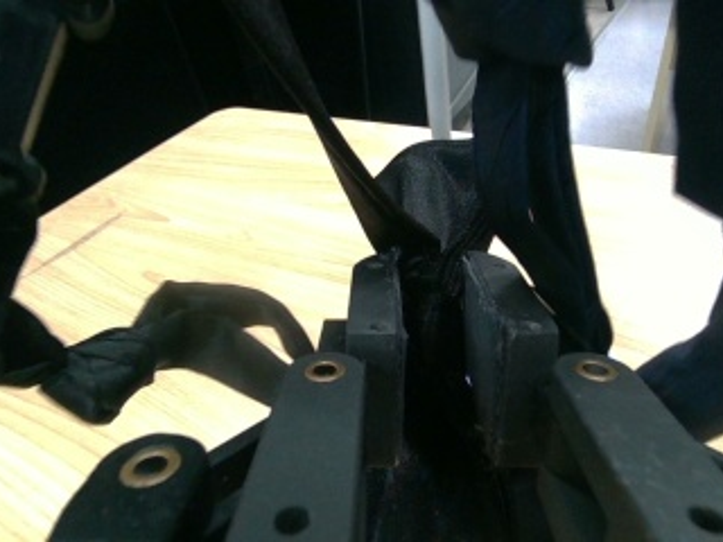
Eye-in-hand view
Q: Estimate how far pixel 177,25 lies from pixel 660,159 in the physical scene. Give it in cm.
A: 114.5 centimeters
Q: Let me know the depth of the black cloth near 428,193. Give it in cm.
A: 10.9 centimeters
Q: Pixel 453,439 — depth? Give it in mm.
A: 90 millimeters
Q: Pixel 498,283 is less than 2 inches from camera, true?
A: nope
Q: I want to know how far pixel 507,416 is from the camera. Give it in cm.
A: 7.6 centimeters
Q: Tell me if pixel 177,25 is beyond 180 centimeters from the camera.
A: nope
